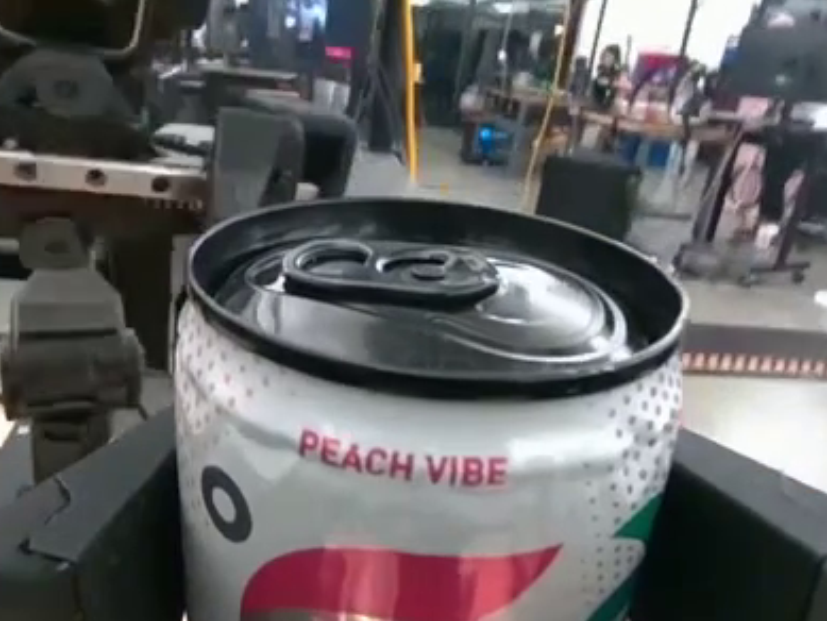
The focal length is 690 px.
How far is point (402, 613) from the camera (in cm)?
6.6
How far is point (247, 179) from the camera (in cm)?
20.5
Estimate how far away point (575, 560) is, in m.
0.067
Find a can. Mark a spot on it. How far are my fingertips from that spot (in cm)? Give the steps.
Where the fingertips would meet: at (401, 413), depth ≈ 10.9 cm
Can: at (430, 379), depth ≈ 6.1 cm
Forward = object depth − fingertip depth = 6.1 − 10.9 = -4.8 cm
Right of the fingertips ≈ -0.2 cm
Down from the fingertips ≈ -1.1 cm
Straight-line distance = √(forward² + right² + down²) = √((-4.8)² + (-0.2)² + (-1.1)²) = 4.9 cm
